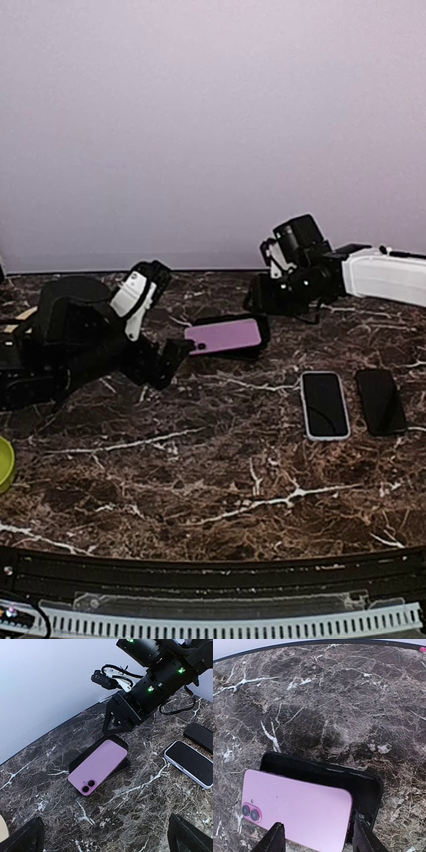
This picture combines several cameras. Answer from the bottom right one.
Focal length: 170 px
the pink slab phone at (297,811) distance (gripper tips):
7 centimetres
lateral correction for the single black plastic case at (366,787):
4 centimetres right
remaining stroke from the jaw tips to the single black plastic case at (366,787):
5 centimetres
